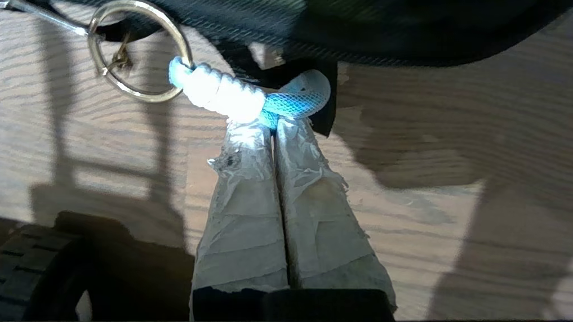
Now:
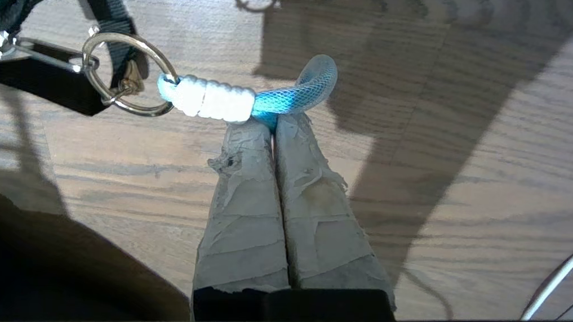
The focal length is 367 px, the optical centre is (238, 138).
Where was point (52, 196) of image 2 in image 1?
[175, 228]
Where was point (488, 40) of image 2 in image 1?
out of view
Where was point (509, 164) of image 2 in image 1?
out of view
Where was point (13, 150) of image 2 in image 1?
[146, 177]
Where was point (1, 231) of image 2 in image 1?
[109, 261]
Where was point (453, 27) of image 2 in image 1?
out of view
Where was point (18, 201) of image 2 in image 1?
[136, 231]
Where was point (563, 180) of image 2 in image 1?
out of view
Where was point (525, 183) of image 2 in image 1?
out of view
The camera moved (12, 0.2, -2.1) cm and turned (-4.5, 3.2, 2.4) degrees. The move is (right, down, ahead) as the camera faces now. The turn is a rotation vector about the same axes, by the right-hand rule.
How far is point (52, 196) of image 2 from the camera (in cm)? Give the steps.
Same point in image 1: (175, 228)
Lens distortion: small
With the camera's turn undone = (175, 228) rotated by (4.5, -3.2, -2.4) degrees = (158, 202)
Parallax in x = 158 - 52 = 106 px
Pixels from centre = 158 - 238 = -80 px
Depth = (focal length * move right - pixels from centre * move ahead) / parallax = (367 * 12 - (-80) * (-2.1)) / 106 = (4404 - 168) / 106 = 4236 / 106 = 40.0 cm
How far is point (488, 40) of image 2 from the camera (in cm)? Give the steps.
Same point in image 1: out of view, so can't triangulate
Estimated depth: about 26.1 cm
